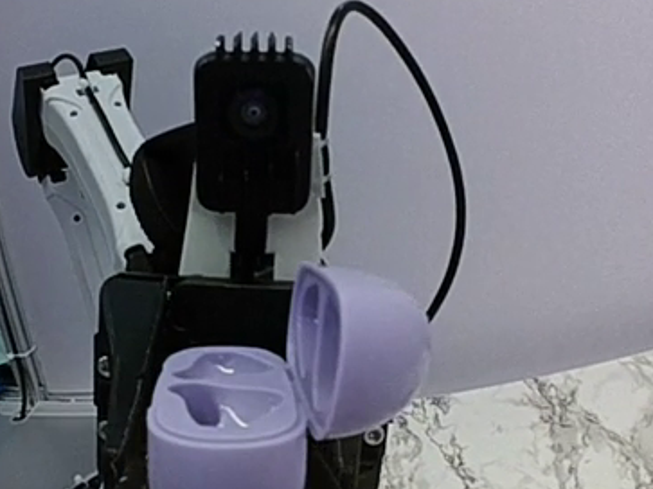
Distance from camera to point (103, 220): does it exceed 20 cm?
Yes.
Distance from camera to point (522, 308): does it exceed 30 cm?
Yes.
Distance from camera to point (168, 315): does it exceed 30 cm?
No.
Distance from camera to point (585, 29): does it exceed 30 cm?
Yes.
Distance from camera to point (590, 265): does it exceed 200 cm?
No.
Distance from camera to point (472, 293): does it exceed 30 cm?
Yes.
